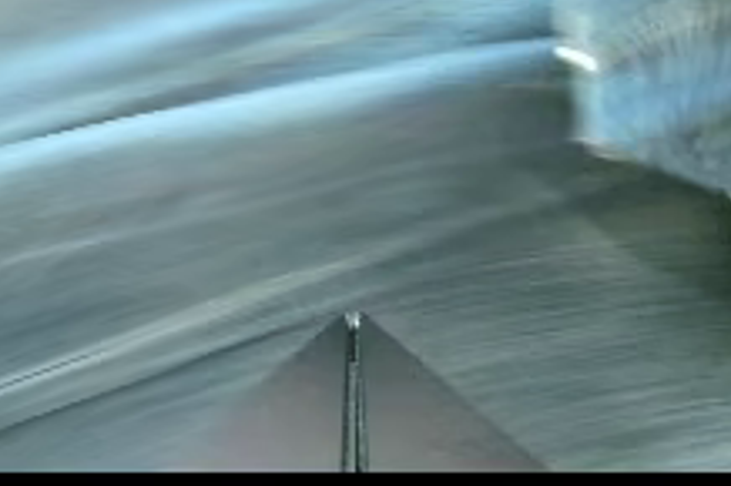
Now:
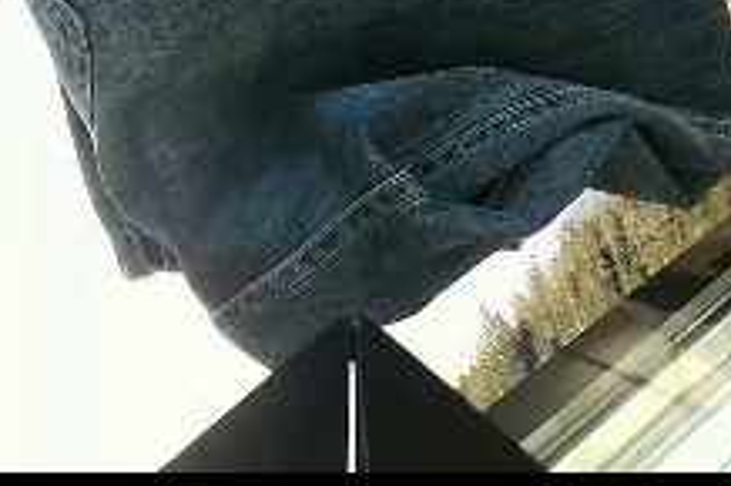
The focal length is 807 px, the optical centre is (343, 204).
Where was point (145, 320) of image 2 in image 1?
out of view
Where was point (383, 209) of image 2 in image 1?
out of view
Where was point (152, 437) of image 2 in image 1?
out of view
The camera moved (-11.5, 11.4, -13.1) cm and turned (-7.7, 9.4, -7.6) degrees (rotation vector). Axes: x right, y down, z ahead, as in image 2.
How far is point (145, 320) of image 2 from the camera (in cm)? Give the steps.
Same point in image 1: out of view, so can't triangulate
Depth by eye ≈ 37.8 cm
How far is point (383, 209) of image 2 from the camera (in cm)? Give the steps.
Same point in image 1: out of view, so can't triangulate
Depth by eye ≈ 28.8 cm
